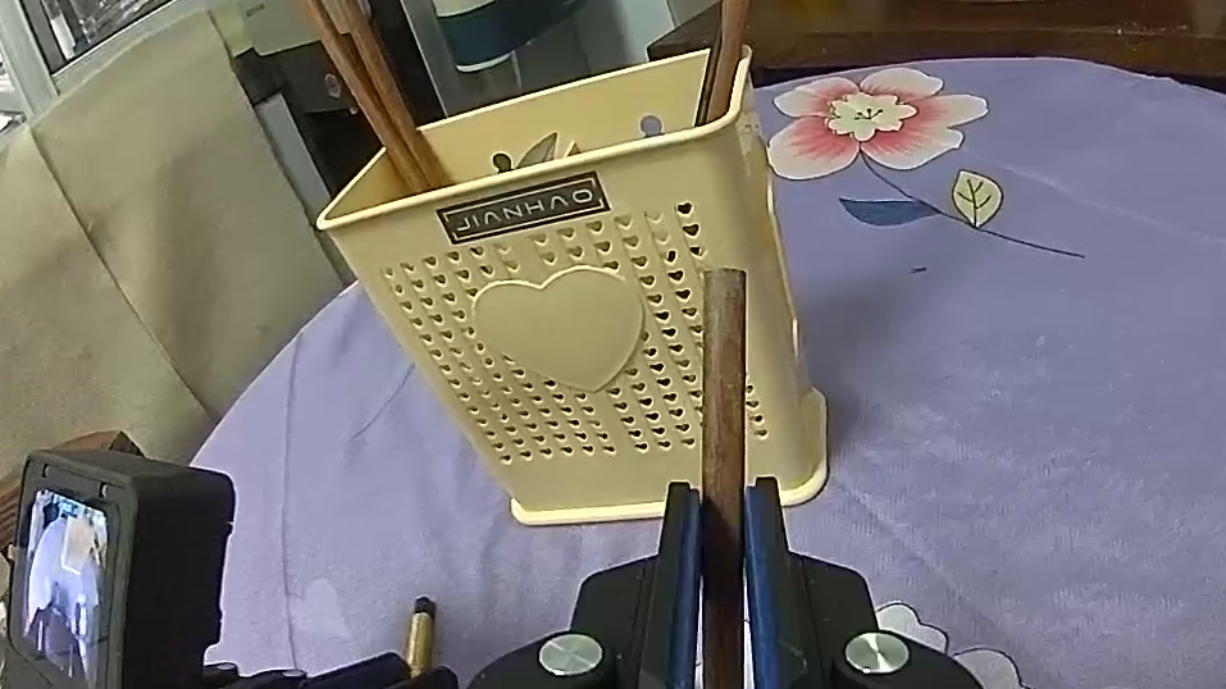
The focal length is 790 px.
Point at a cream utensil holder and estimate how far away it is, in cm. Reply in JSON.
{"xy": [587, 322], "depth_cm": 24.3}
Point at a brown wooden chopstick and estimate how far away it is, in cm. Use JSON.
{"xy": [724, 411], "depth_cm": 13.0}
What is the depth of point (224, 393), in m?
0.948
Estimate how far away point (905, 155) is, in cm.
48.1
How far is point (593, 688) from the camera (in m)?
0.073
